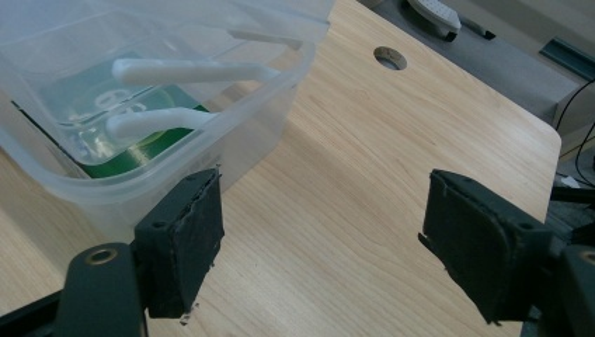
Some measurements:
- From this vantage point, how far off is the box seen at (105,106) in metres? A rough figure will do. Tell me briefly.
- The z-distance from the camera to the box seen at (105,106) is 0.17 metres.
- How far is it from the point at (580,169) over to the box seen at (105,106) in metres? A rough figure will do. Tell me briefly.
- The distance of the point at (580,169) from the box seen at (105,106) is about 1.64 metres.
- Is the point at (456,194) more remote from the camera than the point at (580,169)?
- no
